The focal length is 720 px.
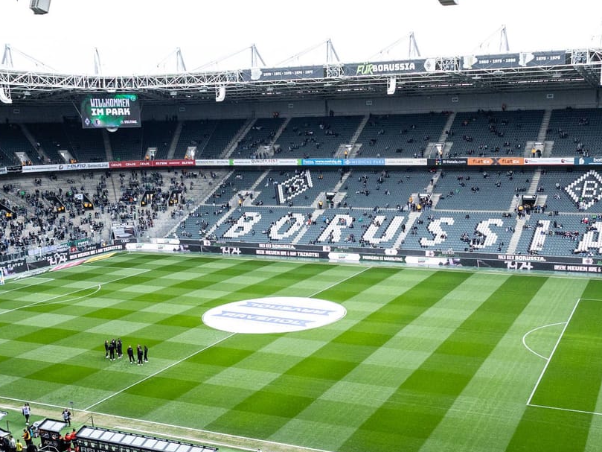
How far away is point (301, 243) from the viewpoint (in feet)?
192

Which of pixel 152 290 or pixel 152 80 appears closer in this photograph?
pixel 152 290

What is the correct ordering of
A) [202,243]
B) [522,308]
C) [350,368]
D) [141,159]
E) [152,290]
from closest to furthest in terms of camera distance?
[350,368] → [522,308] → [152,290] → [202,243] → [141,159]

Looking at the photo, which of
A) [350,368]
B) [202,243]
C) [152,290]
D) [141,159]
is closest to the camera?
[350,368]

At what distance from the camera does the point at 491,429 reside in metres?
23.6

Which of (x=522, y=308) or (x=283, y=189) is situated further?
(x=283, y=189)

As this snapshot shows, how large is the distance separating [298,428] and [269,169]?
158ft

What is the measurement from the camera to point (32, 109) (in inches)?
3007

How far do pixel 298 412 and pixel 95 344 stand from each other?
44.4ft

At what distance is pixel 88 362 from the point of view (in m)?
32.4

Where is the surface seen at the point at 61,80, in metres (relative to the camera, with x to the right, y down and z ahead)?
(-19.12, -11.52, 60.11)

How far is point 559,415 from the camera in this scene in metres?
24.4

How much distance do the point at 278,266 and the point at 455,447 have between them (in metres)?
32.7

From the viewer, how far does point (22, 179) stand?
7148cm

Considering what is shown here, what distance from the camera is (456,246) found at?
53.8m

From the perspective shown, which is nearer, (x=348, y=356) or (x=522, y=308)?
(x=348, y=356)

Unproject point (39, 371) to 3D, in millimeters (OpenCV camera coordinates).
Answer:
(-11224, 6325, 31447)

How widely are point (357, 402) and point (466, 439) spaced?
15.9 feet

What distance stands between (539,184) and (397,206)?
467 inches

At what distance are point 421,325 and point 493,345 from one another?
460 centimetres

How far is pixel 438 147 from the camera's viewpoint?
63.9 m

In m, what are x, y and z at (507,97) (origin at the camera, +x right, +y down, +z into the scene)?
(18.93, -11.64, 65.26)

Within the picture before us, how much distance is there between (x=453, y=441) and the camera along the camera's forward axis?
22815 millimetres
